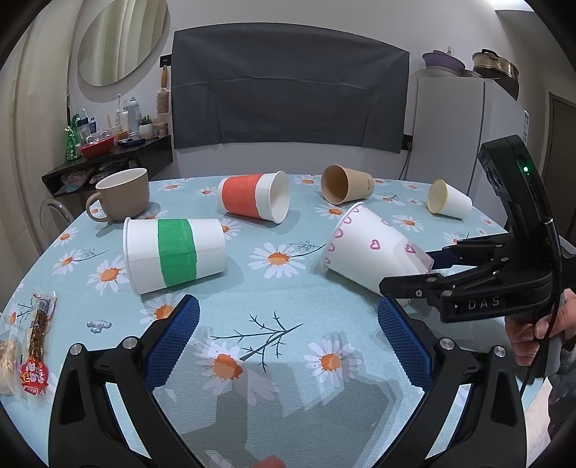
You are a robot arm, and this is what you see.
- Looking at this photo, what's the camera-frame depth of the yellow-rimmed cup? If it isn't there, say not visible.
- That's 34.4 cm.
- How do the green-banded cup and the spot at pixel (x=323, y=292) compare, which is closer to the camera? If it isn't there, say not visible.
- Going with the green-banded cup.
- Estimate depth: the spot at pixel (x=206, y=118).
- Its depth is about 85.2 cm.
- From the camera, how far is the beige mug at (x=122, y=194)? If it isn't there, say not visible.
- Estimated at 26.6 cm.
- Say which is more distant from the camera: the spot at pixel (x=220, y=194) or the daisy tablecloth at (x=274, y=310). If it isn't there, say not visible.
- It's the spot at pixel (x=220, y=194).
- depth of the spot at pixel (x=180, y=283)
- It's 18.6 cm away.
